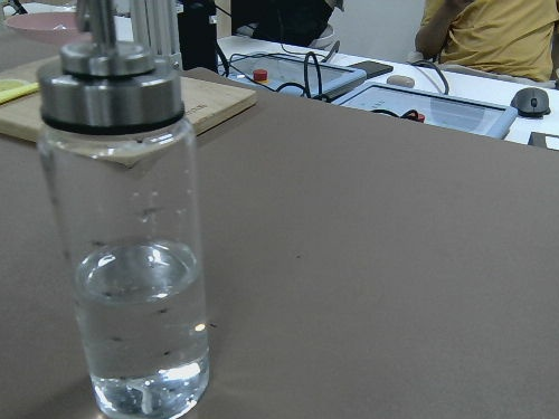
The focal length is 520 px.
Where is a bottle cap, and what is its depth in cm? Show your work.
Location: (106, 86)
Opposite edges: (41, 67), (171, 67)
Size in the image = 171 - 41 = 130 px
True size: about 4.7 cm
Distance from the camera = focal length * true size / size in the image = 520 * 4.7 / 130 = 18.8 cm
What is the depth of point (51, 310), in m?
0.329
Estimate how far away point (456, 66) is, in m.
1.775
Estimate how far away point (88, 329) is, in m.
0.234
